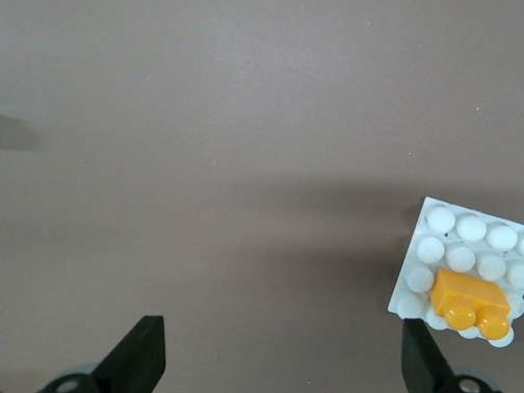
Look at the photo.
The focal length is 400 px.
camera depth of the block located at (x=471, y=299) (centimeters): 36.8
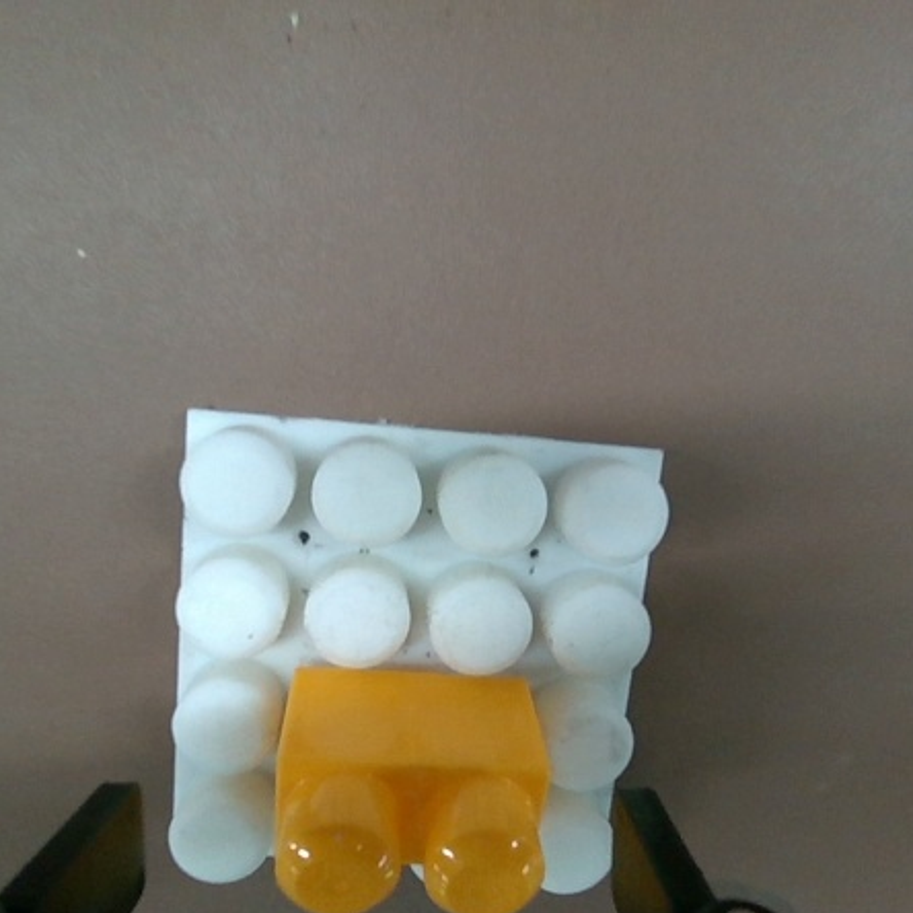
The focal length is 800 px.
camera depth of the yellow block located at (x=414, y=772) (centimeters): 17.9
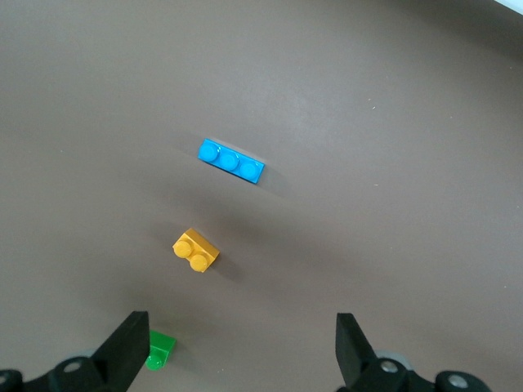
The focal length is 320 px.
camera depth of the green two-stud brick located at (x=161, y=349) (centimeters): 51.7
